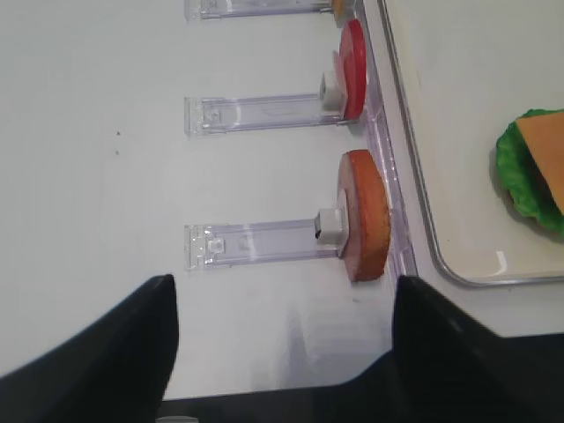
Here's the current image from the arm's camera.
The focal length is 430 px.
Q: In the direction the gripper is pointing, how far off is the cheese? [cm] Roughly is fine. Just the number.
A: 23
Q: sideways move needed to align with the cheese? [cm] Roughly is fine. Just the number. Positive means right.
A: +21
